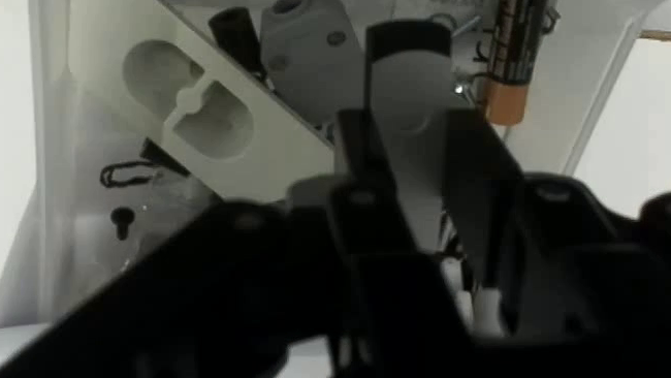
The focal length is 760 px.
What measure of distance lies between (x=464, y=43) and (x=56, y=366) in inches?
6.62

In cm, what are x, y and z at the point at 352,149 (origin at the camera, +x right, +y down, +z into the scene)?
(0.3, -0.8, 15.0)

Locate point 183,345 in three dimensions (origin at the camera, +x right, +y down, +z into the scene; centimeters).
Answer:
(-2.0, 2.0, 9.8)

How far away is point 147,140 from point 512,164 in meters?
0.124

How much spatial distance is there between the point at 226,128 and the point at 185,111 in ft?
0.043

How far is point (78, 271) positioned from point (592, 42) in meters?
0.177

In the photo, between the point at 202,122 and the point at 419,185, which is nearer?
the point at 419,185

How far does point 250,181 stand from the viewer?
0.719ft

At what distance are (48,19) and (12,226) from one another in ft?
0.789

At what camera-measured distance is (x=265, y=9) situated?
21.1 cm

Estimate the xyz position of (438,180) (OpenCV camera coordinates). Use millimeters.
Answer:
(22, -2, 167)

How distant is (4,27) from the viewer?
327 mm

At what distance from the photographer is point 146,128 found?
0.703 ft

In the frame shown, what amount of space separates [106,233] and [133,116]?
59mm

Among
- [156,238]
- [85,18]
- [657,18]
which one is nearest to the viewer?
[85,18]

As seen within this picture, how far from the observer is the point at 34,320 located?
0.218 metres

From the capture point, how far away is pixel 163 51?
20.7cm

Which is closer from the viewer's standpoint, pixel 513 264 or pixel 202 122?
pixel 513 264

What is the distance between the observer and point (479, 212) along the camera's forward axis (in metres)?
0.142

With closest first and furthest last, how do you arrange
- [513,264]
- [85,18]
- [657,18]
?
[513,264] < [85,18] < [657,18]

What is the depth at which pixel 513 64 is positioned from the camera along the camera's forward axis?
223 mm

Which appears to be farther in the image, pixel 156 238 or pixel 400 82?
pixel 156 238

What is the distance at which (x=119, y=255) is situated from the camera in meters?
0.258
